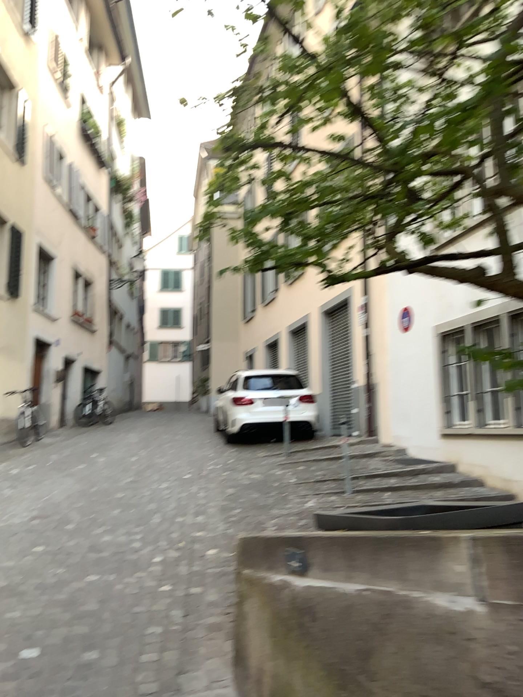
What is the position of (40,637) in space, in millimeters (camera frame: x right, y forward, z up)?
(-1126, 2959, -1476)

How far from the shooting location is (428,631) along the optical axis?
4.87 feet

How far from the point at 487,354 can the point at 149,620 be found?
7.33 feet

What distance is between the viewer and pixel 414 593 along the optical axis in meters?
1.55

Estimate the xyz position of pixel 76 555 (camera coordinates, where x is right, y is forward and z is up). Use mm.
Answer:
(-1324, 4141, -1485)

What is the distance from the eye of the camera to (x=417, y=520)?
7.31 feet

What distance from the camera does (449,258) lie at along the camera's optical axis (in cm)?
248

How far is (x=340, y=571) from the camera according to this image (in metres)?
1.86

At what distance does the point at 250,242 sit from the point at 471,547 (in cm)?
158

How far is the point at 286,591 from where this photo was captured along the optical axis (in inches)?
84.6

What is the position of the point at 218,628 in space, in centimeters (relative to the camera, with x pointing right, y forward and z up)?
(-23, 300, -145)

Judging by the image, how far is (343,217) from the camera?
7.49 feet

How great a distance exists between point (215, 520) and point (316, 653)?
3.11 m

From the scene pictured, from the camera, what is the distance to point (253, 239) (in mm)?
2500

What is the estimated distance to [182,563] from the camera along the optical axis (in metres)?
3.98

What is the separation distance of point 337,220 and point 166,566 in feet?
8.97
